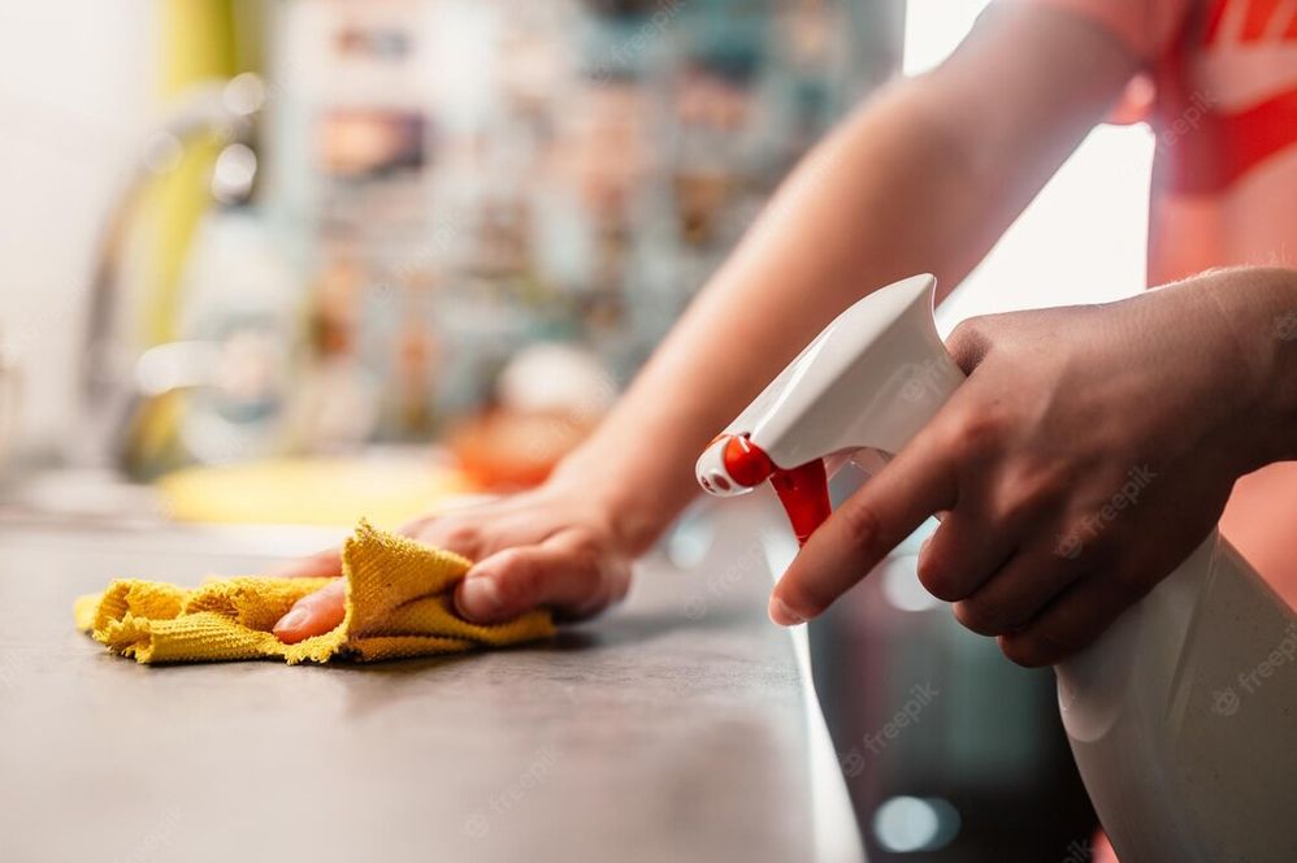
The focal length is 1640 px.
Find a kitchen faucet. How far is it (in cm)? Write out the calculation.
Position in the image: (104, 303)
Opposite edges: (77, 463), (221, 81)
Size in the image = sqrt((221 - 77)^2 + (463 - 81)^2) = 408 px
True size: about 33.5 cm
Depth = focal length * true size / size in the image = 1640 * 33.5 / 408 = 134.7 cm
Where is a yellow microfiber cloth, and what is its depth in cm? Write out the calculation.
Position in the image: (255, 607)
Opposite edges: (79, 623), (543, 611)
Size in the image = sqrt((543 - 79)^2 + (623 - 611)^2) = 464 px
True size: about 17.9 cm
Depth = focal length * true size / size in the image = 1640 * 17.9 / 464 = 63.3 cm
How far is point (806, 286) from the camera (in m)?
0.78
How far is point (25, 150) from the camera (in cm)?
153.0
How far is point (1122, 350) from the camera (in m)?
0.55
